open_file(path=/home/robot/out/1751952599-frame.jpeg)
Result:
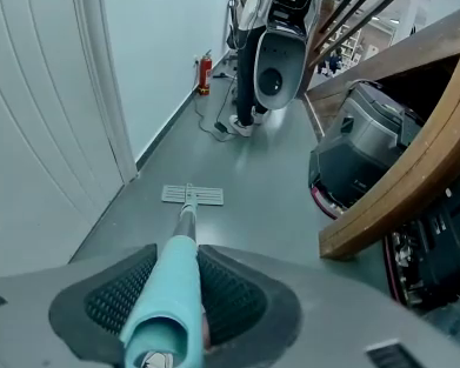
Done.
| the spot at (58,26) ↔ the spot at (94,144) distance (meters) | 0.55 |
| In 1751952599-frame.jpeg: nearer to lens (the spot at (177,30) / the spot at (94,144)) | spot at (94,144) |
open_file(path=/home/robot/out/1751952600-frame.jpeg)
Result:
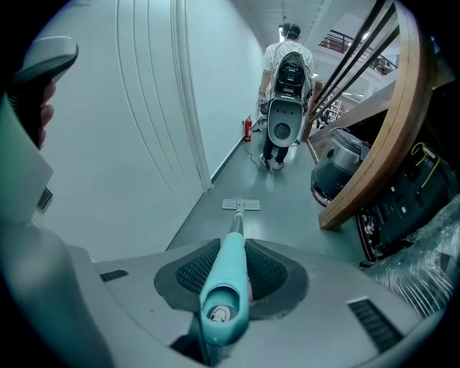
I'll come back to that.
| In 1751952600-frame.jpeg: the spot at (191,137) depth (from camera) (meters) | 0.84 |
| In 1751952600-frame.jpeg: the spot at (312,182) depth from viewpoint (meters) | 1.35 |
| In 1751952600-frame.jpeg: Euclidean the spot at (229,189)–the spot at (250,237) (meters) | 0.64 |
